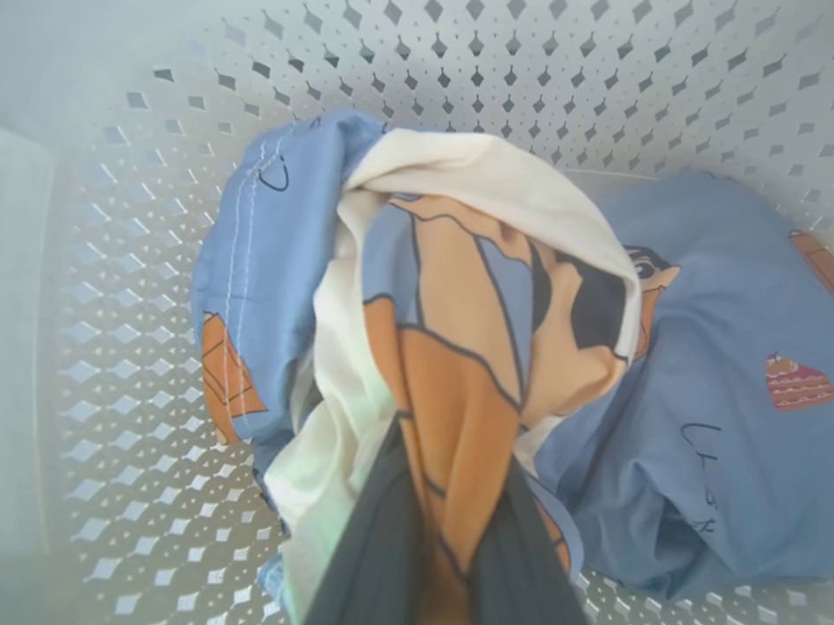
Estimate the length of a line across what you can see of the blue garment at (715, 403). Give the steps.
Physical size ≈ 14.1 cm
Edges: (666, 598), (767, 203)
Size in the image = sqrt((767 - 666)^2 + (598 - 203)^2) = 408 px
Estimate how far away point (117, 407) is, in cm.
15.1
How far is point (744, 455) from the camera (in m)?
0.132
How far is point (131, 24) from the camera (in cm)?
10.7
